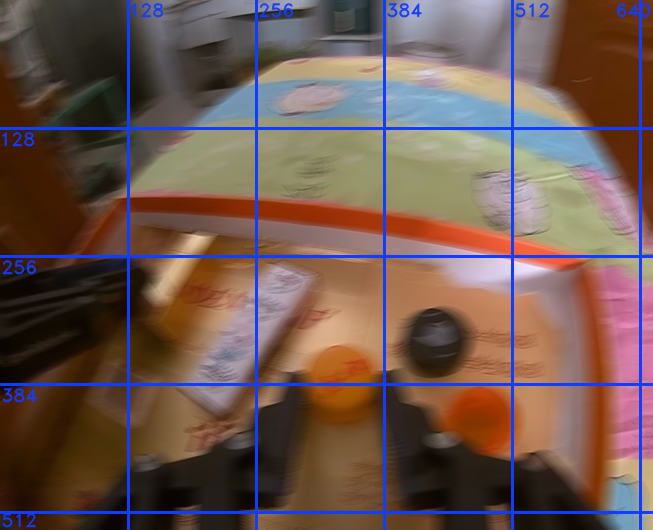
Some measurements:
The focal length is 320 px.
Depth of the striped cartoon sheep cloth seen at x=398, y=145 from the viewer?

approximately 9.6 inches

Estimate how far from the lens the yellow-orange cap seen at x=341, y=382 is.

approximately 4.4 inches

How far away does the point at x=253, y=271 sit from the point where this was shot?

approximately 6.8 inches

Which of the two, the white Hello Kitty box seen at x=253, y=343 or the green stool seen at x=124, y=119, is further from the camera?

the green stool

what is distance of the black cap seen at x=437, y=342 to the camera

approximately 4.8 inches

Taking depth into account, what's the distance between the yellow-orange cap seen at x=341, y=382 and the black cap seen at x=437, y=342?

approximately 1.7 inches

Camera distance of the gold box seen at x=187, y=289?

approximately 6.3 inches

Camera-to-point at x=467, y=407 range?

approximately 4.2 inches

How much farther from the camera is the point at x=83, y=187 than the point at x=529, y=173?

approximately 36.7 inches

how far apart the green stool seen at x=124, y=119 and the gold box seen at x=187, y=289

approximately 60.9 inches

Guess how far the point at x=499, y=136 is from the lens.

approximately 9.8 inches

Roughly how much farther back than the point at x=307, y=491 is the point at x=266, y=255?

approximately 3.1 inches

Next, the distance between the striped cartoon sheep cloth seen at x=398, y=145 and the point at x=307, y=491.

approximately 9.6 inches

